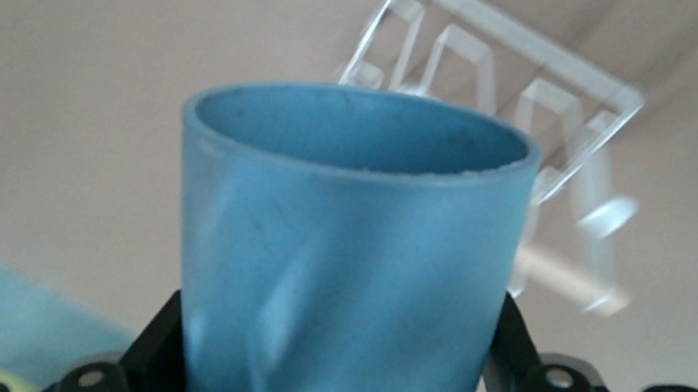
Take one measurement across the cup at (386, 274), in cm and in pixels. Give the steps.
Actual size ≈ 6.6 cm
Edge pixels: (182, 274), (509, 274)
Size in pixels = 509 - 182 = 327 px
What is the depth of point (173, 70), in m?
0.582
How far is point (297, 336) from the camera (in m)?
0.101
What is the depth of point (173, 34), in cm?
55.7
